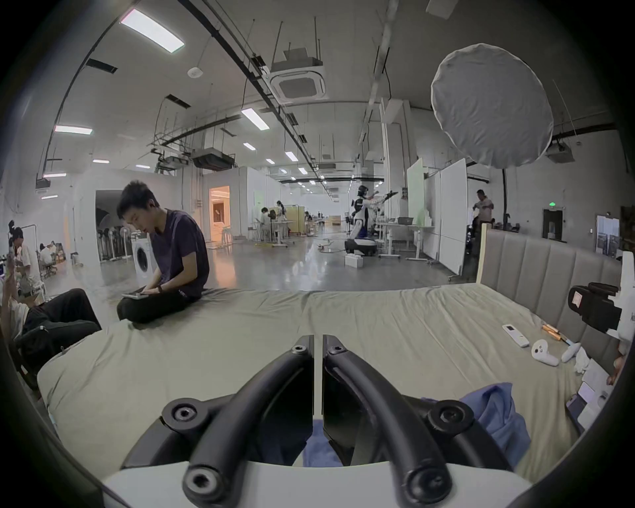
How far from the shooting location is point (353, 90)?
4136 millimetres

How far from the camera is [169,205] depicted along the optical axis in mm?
5650

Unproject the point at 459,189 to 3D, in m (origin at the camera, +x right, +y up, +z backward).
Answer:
(2.119, 0.986, -2.197)

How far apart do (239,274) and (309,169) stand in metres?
5.853

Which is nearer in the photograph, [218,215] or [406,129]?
[406,129]

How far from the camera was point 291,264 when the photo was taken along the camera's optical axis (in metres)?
3.690

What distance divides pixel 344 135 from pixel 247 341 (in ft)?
25.893

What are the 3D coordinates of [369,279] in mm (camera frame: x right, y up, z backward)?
(746, -346, -2615)

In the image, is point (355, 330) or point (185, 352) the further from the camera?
point (355, 330)

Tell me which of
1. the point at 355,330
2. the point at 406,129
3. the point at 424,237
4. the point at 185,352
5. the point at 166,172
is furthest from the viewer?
the point at 166,172

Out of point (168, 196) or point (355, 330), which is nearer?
point (355, 330)

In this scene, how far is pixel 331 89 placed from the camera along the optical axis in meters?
4.205

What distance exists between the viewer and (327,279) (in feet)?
8.981

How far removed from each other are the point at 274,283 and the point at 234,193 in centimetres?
550.3

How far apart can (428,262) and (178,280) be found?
12.755ft

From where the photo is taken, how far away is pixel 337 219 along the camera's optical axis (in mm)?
6935

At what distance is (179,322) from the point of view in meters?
0.624

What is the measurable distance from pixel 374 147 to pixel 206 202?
7.028m

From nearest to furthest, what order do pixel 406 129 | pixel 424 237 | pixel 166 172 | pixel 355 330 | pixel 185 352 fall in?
pixel 185 352 → pixel 355 330 → pixel 424 237 → pixel 406 129 → pixel 166 172

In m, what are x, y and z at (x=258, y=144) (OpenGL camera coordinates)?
(-2.403, 4.511, -6.567)

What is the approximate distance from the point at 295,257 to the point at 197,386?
12.961 feet

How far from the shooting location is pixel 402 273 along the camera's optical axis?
9.228 feet

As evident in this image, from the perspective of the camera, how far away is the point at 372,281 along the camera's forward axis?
2.548m
